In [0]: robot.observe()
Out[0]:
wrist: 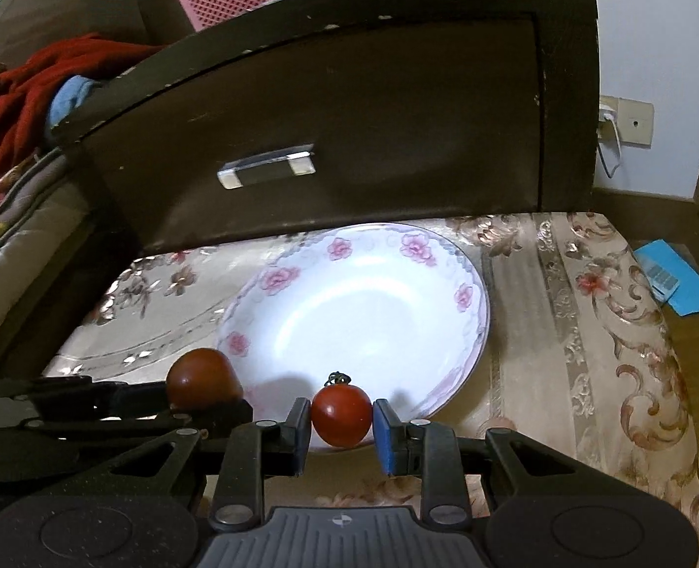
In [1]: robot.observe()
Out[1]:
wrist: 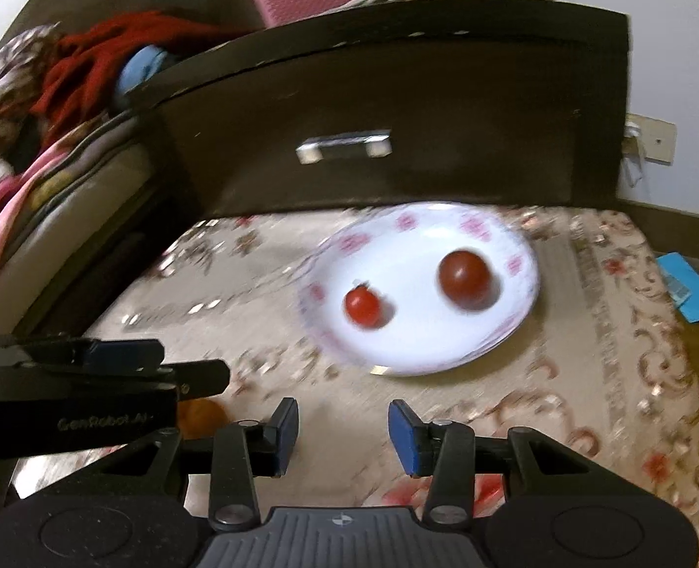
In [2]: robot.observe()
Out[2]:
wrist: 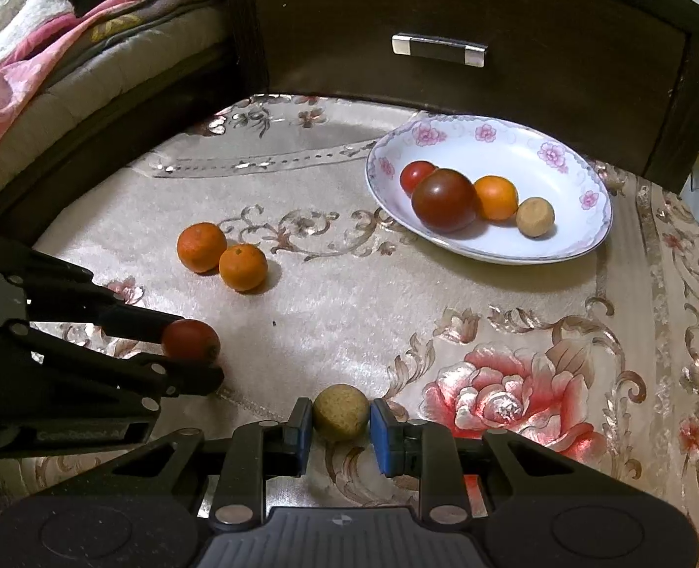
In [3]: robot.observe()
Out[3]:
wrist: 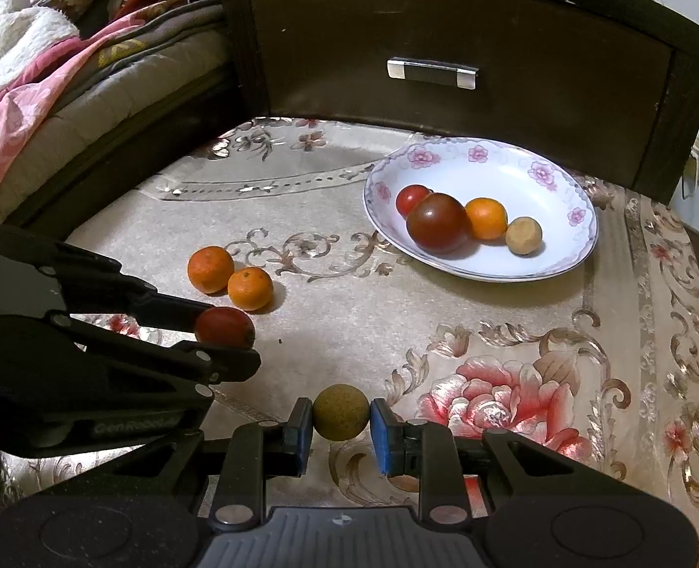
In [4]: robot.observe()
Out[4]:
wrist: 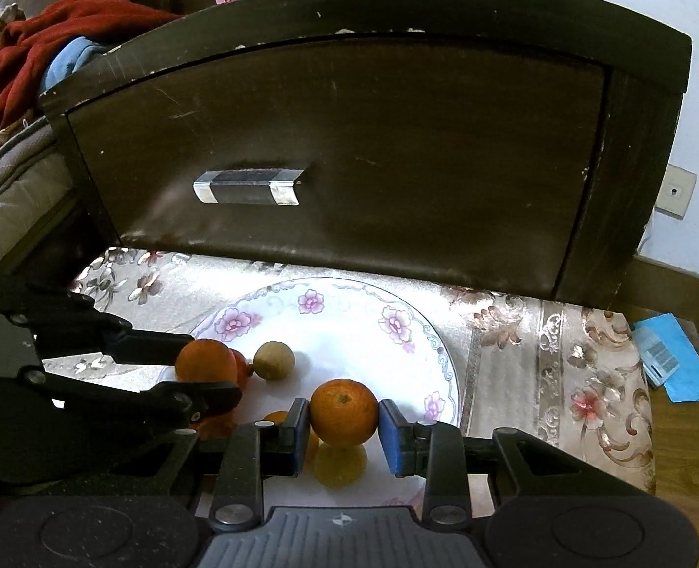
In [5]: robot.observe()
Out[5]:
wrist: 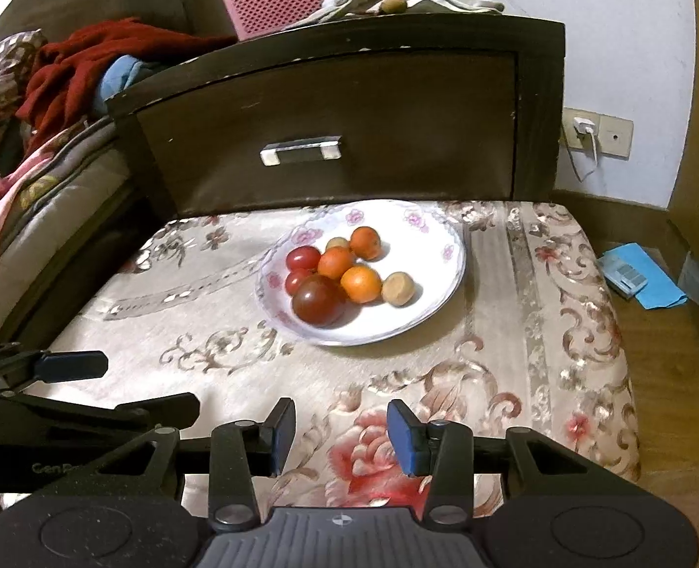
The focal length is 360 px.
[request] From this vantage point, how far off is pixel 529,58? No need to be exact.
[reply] 26 cm
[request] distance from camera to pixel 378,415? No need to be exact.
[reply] 24 cm
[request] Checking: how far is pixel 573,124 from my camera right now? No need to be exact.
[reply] 60 cm
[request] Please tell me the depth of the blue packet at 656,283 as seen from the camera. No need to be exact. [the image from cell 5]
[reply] 60 cm
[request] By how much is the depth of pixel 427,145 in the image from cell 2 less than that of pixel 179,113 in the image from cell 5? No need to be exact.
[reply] 9 cm
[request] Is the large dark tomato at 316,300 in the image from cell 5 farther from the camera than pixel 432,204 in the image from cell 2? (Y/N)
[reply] Y
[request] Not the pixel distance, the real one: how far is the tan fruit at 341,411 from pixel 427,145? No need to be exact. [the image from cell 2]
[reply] 24 cm
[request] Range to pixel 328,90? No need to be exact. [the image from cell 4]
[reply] 19 cm
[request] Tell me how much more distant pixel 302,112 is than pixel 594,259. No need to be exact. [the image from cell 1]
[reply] 7 cm
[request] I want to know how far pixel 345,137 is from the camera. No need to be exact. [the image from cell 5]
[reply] 37 cm
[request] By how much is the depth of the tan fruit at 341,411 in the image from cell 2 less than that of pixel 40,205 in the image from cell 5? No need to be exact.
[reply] 20 cm
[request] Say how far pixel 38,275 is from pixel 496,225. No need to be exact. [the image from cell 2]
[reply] 27 cm
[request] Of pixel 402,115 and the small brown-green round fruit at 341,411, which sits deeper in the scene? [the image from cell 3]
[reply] pixel 402,115
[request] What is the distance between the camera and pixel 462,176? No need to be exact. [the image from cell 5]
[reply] 36 cm
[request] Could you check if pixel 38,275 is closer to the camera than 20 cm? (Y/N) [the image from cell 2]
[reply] Y
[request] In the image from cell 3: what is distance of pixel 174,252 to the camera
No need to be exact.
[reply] 29 cm
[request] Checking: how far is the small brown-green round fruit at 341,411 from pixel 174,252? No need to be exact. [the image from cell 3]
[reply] 24 cm
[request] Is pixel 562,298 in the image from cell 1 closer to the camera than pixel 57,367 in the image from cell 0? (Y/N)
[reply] Y
